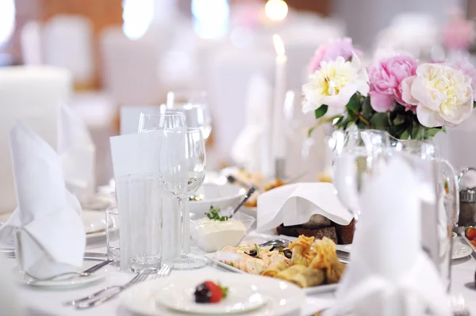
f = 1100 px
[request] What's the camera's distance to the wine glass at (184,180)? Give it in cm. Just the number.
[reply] 163
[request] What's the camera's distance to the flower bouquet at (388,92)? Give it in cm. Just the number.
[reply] 182
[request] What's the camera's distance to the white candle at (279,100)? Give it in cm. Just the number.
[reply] 230
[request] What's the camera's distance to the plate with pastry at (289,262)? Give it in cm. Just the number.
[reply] 162
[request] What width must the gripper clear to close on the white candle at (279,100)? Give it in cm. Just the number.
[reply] 2
